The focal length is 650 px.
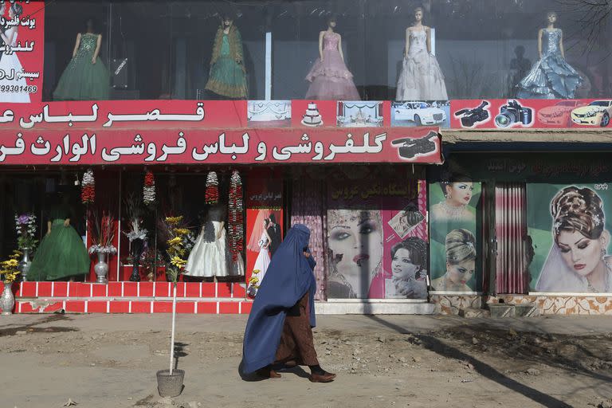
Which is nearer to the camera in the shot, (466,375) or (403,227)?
(466,375)

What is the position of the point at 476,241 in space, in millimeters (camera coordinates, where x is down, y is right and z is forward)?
(681, 3140, 11906)

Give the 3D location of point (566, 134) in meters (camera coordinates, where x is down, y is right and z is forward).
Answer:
(-1.16, 4.34, 10.82)

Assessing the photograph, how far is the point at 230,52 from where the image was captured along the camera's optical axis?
1193 cm

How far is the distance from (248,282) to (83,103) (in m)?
4.39

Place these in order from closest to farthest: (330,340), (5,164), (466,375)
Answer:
(466,375) → (330,340) → (5,164)

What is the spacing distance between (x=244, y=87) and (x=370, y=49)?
2.41 metres

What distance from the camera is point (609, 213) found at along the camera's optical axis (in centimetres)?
1168

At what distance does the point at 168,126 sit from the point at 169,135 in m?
0.65

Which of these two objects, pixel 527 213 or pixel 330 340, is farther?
pixel 527 213

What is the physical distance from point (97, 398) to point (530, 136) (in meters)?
7.96

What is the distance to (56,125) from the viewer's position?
1170 centimetres

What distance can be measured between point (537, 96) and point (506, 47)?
1075mm

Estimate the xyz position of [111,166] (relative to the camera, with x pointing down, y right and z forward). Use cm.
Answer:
(-65, -336, 1117)

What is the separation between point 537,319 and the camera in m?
11.0

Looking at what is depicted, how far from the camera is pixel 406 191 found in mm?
11727

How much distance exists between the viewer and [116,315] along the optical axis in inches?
445

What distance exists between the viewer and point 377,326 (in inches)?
400

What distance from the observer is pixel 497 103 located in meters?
11.5

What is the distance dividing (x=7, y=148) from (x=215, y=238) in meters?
3.90

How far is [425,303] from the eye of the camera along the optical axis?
1153 cm

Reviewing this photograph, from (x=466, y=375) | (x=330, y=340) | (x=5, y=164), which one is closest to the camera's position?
(x=466, y=375)

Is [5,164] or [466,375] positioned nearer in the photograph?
[466,375]
